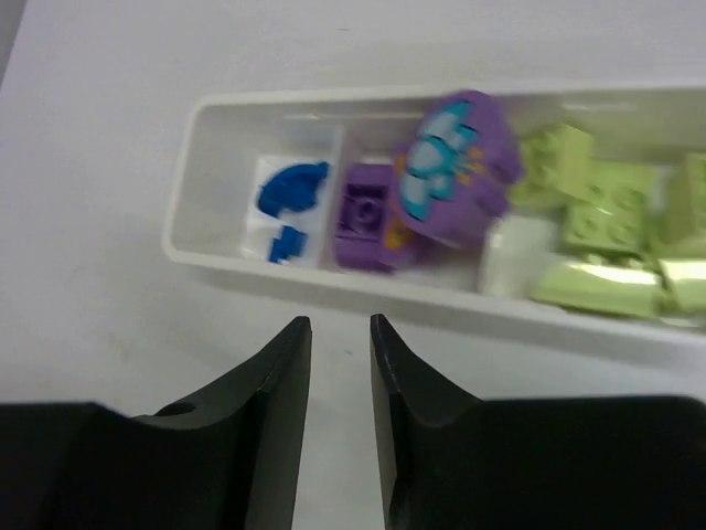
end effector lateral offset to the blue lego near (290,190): 0.034 meters left
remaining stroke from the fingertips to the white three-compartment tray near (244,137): 0.165 meters
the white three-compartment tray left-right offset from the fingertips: 0.066 meters left
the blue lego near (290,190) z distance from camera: 0.267 meters
